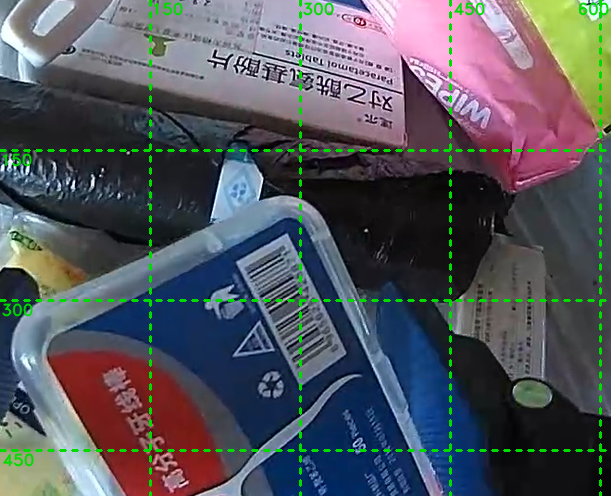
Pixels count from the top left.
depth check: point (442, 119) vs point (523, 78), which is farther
Point (442, 119)
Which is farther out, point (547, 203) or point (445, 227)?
Point (547, 203)
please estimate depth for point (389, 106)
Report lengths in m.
Approx. 0.171 m
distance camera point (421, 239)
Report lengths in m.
Approx. 0.138 m
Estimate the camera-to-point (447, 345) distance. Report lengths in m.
Approx. 0.092 m
